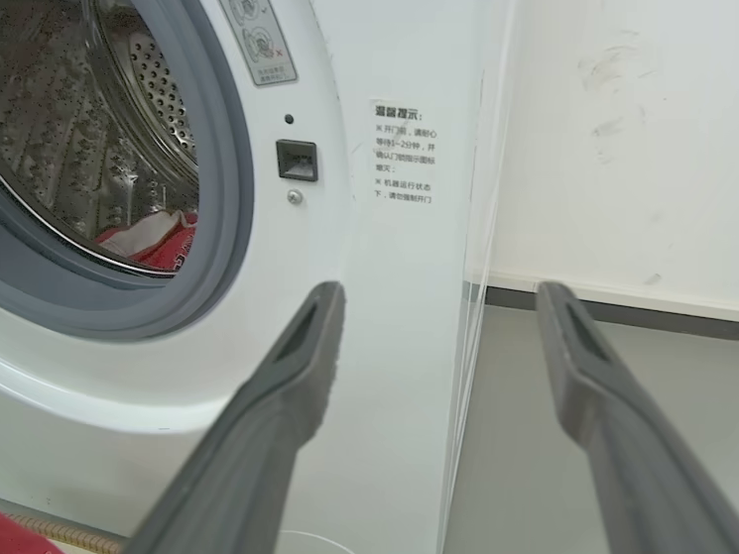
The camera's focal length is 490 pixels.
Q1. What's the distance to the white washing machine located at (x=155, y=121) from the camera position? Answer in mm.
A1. 659 millimeters or so.

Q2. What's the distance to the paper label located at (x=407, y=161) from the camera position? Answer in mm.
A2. 241 millimeters or so.

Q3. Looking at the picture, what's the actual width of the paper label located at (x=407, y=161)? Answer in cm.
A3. Roughly 3.2 centimeters.

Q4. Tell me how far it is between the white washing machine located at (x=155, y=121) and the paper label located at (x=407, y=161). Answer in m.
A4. Straight line: 0.575 meters.

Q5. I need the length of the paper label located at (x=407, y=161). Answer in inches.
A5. Estimated 2.0 inches.

